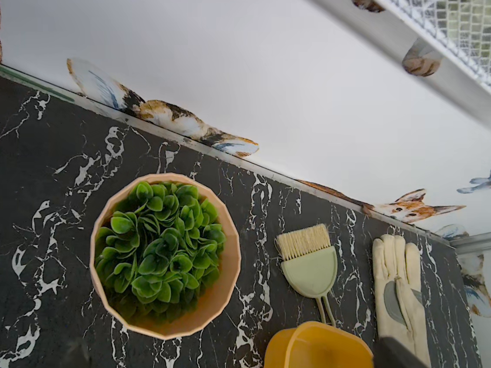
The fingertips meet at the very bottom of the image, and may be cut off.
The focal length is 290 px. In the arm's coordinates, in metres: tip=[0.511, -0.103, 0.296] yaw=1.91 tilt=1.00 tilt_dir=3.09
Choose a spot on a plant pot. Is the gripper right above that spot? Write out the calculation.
Plant pot: pixel (216, 297)
Where the gripper would land: (104, 338)
Error right in the image ≈ 0.077 m
Error up in the image ≈ 0.034 m
Image right, in the arm's axes = (cos(yaw), sin(yaw)) = (cos(1.91), sin(1.91)) = (-0.333, 0.943)
Image up, in the arm's axes = (-sin(yaw), cos(yaw)) = (-0.943, -0.333)
Move = error right × image right + error up × image up = 0.077 × (-0.333, 0.943) + 0.034 × (-0.943, -0.333) = (-0.058, 0.061) m
New position = tip + move = (0.511, -0.103) + (-0.058, 0.061) = (0.453, -0.042) m
Distance to move = √((-0.058)² + 0.061²) = 0.084 m
Lined up (within 0.02 m)? 0.084 ≥ 0.02, so no
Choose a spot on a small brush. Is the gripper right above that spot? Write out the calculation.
Small brush: pixel (309, 253)
Where the gripper would land: (104, 338)
Error right in the image ≈ 0.294 m
Error up in the image ≈ 0.115 m
Image right, in the arm's axes = (cos(yaw), sin(yaw)) = (cos(1.91), sin(1.91)) = (-0.333, 0.943)
Image up, in the arm's axes = (-sin(yaw), cos(yaw)) = (-0.943, -0.333)
Move = error right × image right + error up × image up = 0.294 × (-0.333, 0.943) + 0.115 × (-0.943, -0.333) = (-0.206, 0.239) m
New position = tip + move = (0.511, -0.103) + (-0.206, 0.239) = (0.305, 0.136) m
Distance to move = √((-0.206)² + 0.239²) = 0.316 m
Lined up (within 0.02 m)? 0.316 ≥ 0.02, so no
